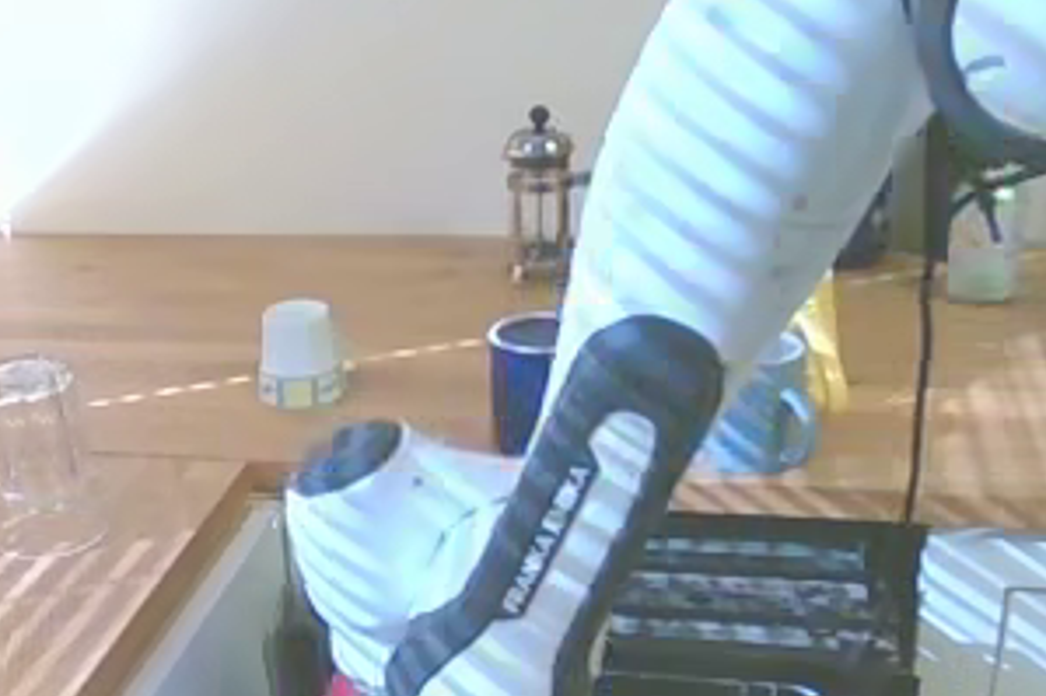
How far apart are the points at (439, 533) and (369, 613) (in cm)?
5.7
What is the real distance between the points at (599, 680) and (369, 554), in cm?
14.3
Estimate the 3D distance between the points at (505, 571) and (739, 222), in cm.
18.7
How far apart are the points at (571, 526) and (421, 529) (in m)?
0.14
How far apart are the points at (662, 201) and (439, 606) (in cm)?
22.5
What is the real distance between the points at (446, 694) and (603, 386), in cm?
17.0
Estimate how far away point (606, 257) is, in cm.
60.7
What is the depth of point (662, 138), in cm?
58.1
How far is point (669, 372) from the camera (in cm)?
57.5
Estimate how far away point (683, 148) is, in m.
0.57
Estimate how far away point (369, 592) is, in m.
0.73
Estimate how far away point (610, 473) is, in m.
0.60
